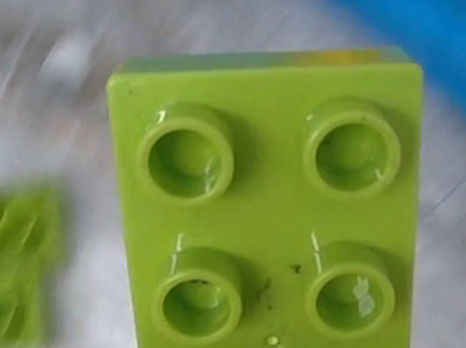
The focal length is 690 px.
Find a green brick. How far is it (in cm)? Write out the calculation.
Location: (269, 167)
Opposite edges: (134, 310), (409, 301)
Span in the image = √((409 − 134)² + (310 − 301)²) = 275 px
Actual span ≈ 3.1 cm
Depth = focal length × actual span ÷ span in the image = 690 × 3.1 ÷ 275 = 7.8 cm
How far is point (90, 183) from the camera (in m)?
0.29
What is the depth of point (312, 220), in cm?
7.3
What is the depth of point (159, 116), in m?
0.07
